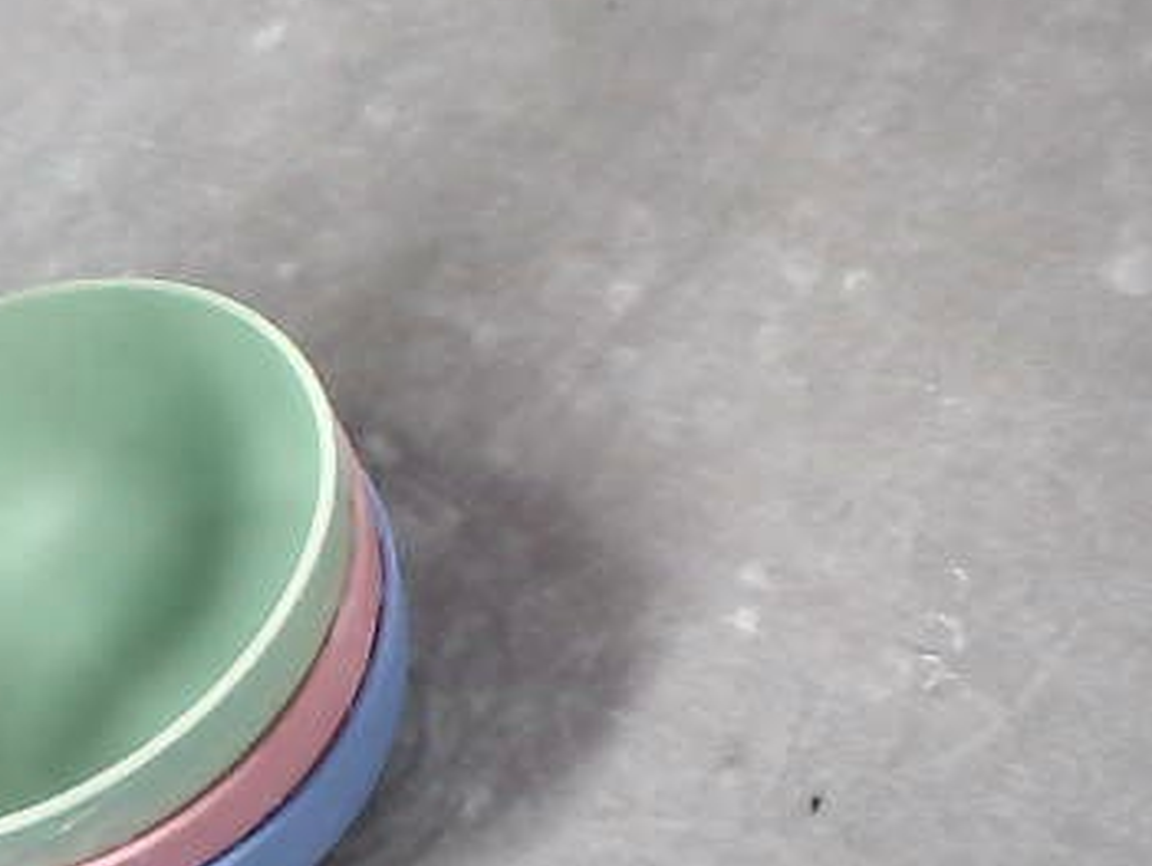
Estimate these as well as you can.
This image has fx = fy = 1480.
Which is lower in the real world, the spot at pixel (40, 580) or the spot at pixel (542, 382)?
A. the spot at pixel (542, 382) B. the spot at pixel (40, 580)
A.

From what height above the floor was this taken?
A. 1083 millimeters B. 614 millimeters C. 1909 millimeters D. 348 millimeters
D.

